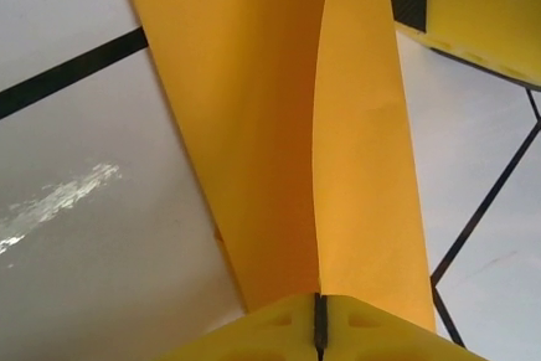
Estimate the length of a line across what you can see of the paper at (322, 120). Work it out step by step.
Actual size ≈ 4.9 cm
Endpoints: (193, 167), (402, 92)
Size in pixels = √((402 − 193)² + (167 − 92)²) = 222 px
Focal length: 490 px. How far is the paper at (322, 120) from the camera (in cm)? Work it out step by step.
Distance = focal length × actual size ÷ size in pixels = 490 × 4.9 ÷ 222 = 10.8 cm
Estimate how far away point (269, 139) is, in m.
0.110
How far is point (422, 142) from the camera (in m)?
0.154
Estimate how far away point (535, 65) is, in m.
0.136
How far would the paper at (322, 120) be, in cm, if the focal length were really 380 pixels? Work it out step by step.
Distance = focal length × actual size ÷ size in pixels = 380 × 4.9 ÷ 222 = 8.4 cm
